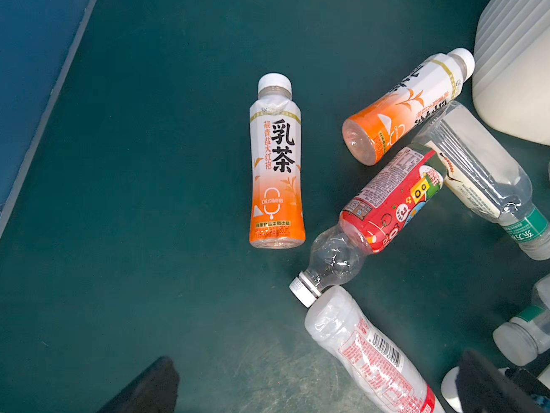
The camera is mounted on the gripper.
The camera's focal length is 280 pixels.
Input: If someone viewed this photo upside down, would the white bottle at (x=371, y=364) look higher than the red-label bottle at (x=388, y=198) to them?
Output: Yes
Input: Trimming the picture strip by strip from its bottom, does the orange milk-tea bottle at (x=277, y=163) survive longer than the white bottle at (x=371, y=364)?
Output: Yes
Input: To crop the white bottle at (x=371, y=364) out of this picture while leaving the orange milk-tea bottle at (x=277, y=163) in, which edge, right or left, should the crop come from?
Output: Right
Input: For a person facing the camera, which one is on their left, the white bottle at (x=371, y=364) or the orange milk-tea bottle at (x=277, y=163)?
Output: The white bottle
